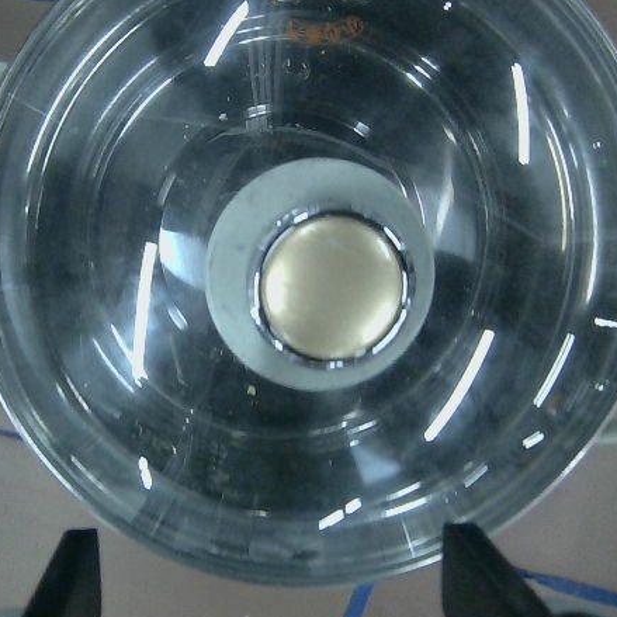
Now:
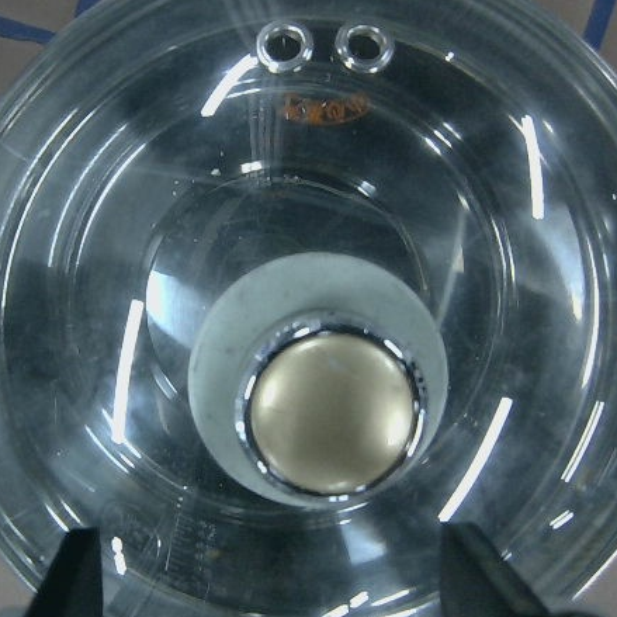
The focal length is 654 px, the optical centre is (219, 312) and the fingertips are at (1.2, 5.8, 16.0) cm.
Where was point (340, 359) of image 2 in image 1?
[338, 237]
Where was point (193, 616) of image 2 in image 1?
[211, 517]
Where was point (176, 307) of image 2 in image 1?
[186, 252]
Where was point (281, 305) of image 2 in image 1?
[286, 203]
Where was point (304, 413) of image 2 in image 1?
[308, 286]
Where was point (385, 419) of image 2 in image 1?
[378, 289]
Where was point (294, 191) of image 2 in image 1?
[294, 138]
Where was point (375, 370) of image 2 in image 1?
[369, 247]
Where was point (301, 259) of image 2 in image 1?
[303, 163]
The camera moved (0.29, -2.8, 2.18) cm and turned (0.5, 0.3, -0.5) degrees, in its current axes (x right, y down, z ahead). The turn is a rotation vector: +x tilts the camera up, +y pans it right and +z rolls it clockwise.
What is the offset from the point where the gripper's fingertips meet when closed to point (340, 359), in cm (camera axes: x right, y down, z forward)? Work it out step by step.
In image 1: (338, 237)
Lens distortion: small
With the camera's turn undone = (338, 237) rotated by (-0.5, -0.3, 0.5) degrees = (335, 244)
Shift in y = 244 − 359 = -115 px
Pixels from centre = 244 − 312 = -68 px
Depth = (focal length × move down − pixels from centre × move ahead) / shift = (654 × (-2.8) − (-68) × 2.18) / (-115) = (-1831.2 − (-148.24)) / (-115) = -1682.96 / (-115) = 14.6 cm
Right of the camera = (x − centre x) × depth / focal length = (340 − 219) × 14.6 / 654 = 2.7 cm
Down from the camera = (y − centre y) × depth / focal length = (359 − 312) × 14.6 / 654 = 1.0 cm
From the fingertips = (right, down, depth) − fingertips = (2.7, 1.0, 14.6) − (1.2, 5.8, 16.0) = (1.5, -4.8, -1.4) cm
Is that point where the fingertips would close? no
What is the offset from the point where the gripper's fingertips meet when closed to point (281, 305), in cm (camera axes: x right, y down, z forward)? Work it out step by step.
In image 1: (286, 203)
Lens distortion: small
With the camera's turn undone = (286, 203) rotated by (-0.5, -0.3, 0.5) degrees = (283, 209)
Shift in y = 209 − 305 = -96 px
Pixels from centre = 209 − 312 = -103 px
Depth = (focal length × move down − pixels from centre × move ahead) / shift = (654 × (-2.8) − (-103) × 2.18) / (-96) = (-1831.2 − (-224.54)) / (-96) = -1606.66 / (-96) = 16.7 cm
Right of the camera = (x − centre x) × depth / focal length = (281 − 219) × 16.7 / 654 = 1.6 cm
Down from the camera = (y − centre y) × depth / focal length = (305 − 312) × 16.7 / 654 = -0.2 cm
From the fingertips = (right, down, depth) − fingertips = (1.6, -0.2, 16.7) − (1.2, 5.8, 16.0) = (0.4, -6.0, 0.7) cm
Is that point where the fingertips would close? no
